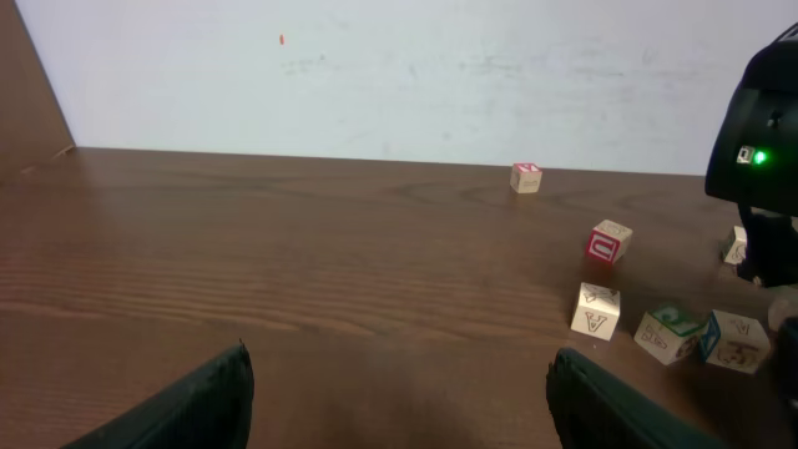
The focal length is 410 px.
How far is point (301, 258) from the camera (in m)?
0.40
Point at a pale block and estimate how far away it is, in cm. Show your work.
Pixel: (596, 313)
Opposite edges: (591, 336), (603, 286)
Span in pixels = √((603 − 591)² + (336 − 286)²) = 51 px
Actual span ≈ 4.1 cm
Distance from the camera = focal length × actual span / span in pixels = 410 × 4.1 / 51 = 33.0 cm
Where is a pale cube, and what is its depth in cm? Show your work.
Pixel: (668, 331)
Opposite edges: (645, 315), (692, 350)
Span in pixels = √((692 − 645)² + (350 − 315)²) = 59 px
Actual span ≈ 4.3 cm
Distance from the camera = focal length × actual span / span in pixels = 410 × 4.3 / 59 = 29.9 cm
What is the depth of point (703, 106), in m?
0.53
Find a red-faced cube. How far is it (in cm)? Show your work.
Pixel: (611, 236)
Opposite edges: (603, 259), (615, 224)
Span in pixels = √((615 − 603)² + (259 − 224)²) = 37 px
Actual span ≈ 3.7 cm
Distance from the camera = focal length × actual span / span in pixels = 410 × 3.7 / 37 = 41.0 cm
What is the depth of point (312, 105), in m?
0.57
